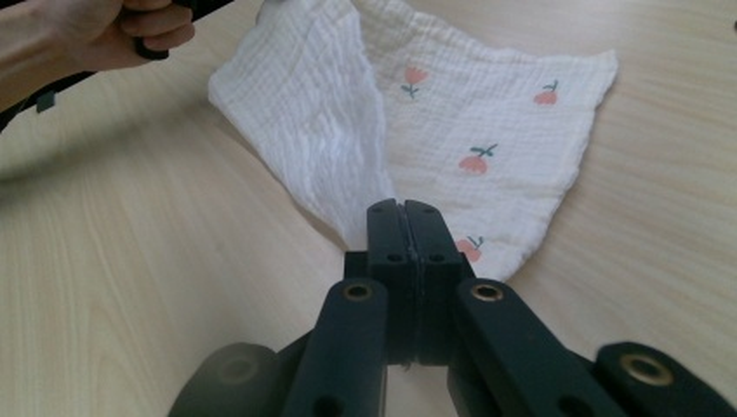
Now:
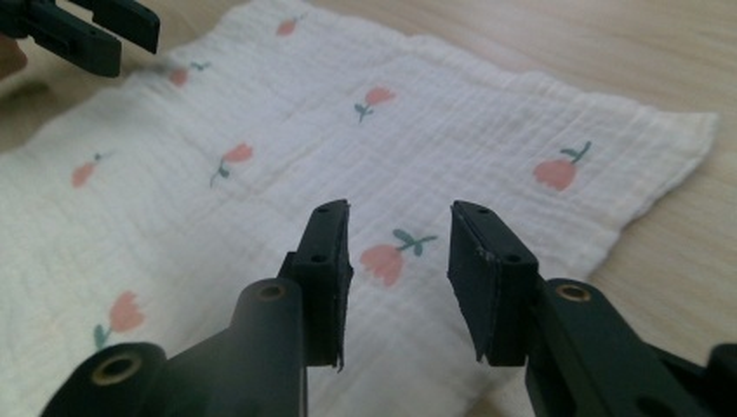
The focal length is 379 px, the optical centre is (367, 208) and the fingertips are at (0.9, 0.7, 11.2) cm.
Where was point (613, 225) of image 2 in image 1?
[555, 192]
